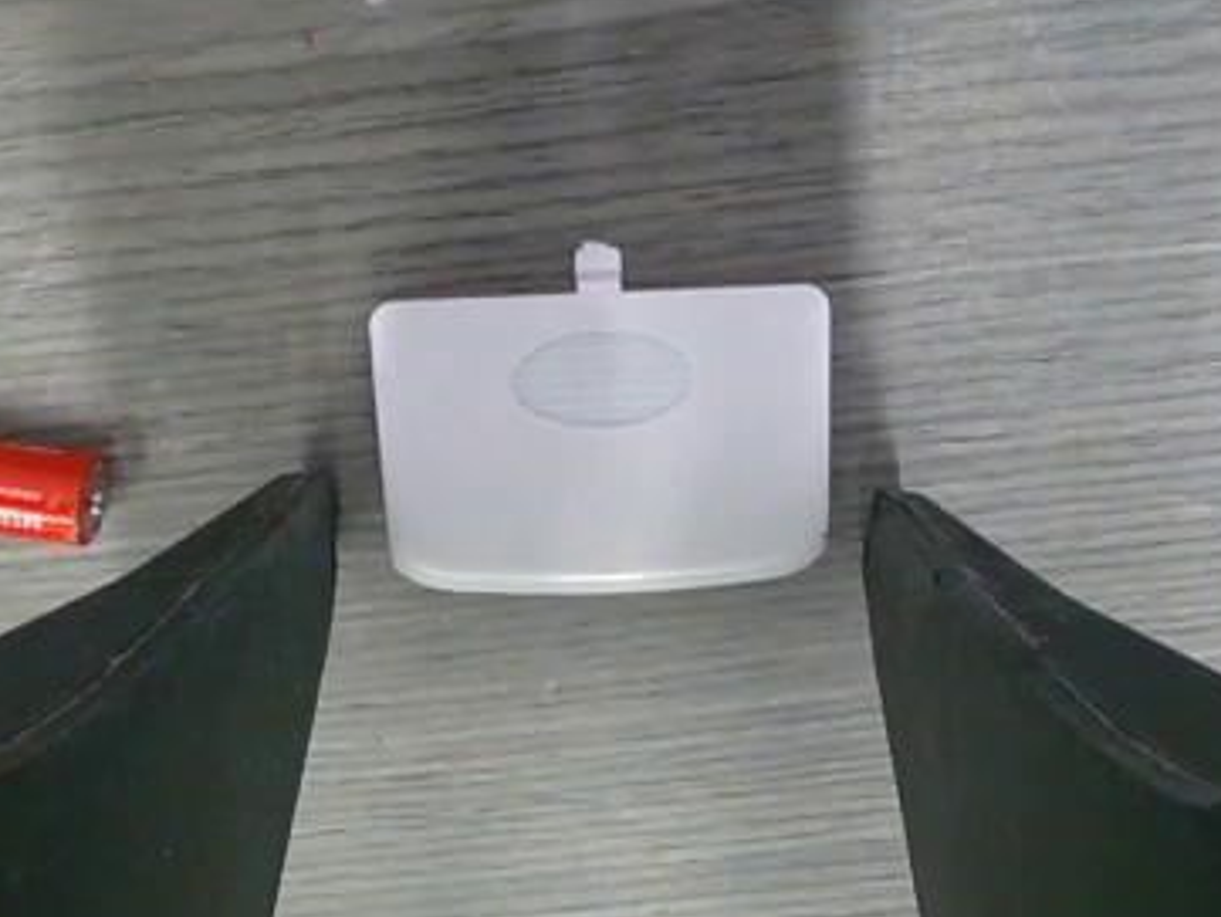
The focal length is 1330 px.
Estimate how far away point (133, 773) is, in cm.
8.8
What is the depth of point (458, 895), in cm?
17.3
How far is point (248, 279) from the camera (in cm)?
14.1
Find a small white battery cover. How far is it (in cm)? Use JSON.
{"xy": [610, 438], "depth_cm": 14.3}
